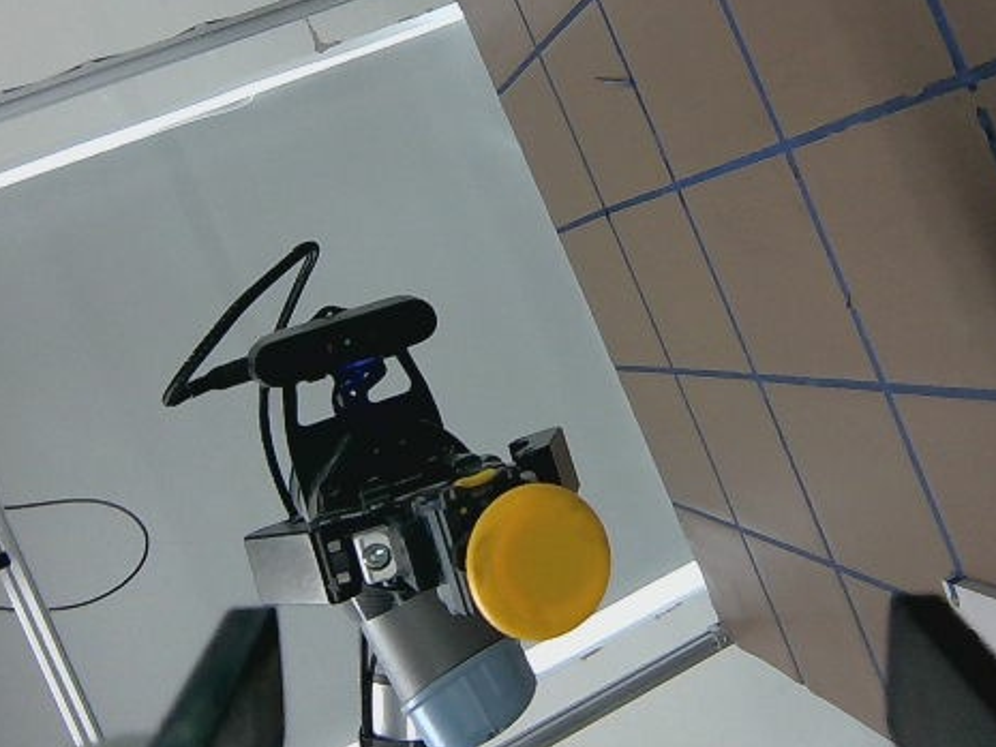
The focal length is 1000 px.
Along the gripper's pointing direction, the yellow cap located at (536, 566) lies ahead of the fingertips by 8.4 cm.
Measured left/right from the fingertips, the yellow cap located at (536, 566) sits 0.5 cm left.
